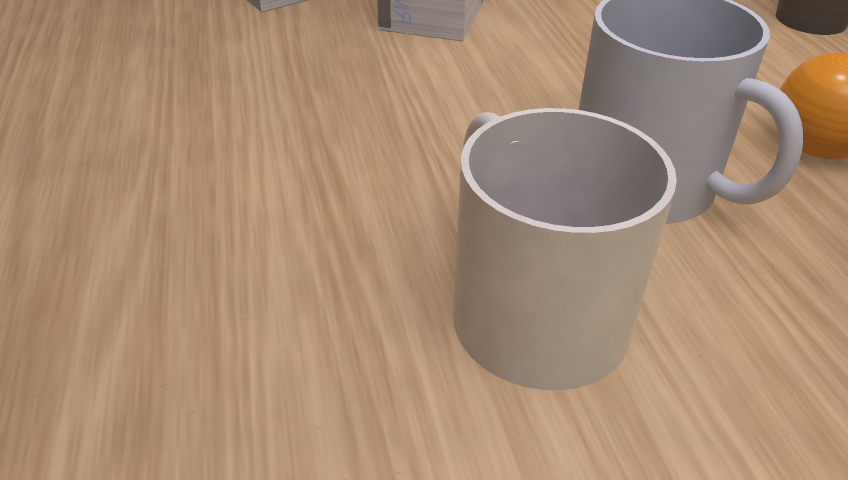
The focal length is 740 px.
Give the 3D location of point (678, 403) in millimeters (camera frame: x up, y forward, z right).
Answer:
(-67, 301, 104)

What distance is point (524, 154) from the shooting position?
12.59 inches

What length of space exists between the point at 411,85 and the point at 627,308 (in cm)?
26.2

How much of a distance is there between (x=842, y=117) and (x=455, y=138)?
0.698ft

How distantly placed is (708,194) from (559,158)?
111 millimetres

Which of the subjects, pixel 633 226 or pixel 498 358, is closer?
pixel 633 226

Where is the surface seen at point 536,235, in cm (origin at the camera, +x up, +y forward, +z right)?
(0.2, 25.4, 3.9)

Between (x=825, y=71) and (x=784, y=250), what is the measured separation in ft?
0.36

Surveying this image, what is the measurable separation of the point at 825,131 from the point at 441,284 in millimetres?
233

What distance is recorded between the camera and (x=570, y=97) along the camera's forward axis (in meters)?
0.48

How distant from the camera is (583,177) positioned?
32.5cm

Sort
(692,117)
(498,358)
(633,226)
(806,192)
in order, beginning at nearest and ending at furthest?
(633,226), (498,358), (692,117), (806,192)

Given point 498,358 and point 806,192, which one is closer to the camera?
point 498,358

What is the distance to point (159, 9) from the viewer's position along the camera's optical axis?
58.3cm

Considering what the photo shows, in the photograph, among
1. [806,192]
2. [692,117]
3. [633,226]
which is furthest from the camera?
[806,192]

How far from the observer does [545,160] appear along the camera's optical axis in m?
0.32

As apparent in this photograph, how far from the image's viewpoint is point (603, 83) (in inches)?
14.11

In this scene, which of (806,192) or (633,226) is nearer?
(633,226)

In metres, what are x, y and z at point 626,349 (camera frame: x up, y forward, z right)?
(-0.047, 0.315, 0.087)

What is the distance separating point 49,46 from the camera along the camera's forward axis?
53.4cm

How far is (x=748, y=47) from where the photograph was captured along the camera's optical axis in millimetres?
367

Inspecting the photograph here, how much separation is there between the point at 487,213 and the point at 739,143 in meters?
0.25

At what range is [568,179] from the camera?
329 mm
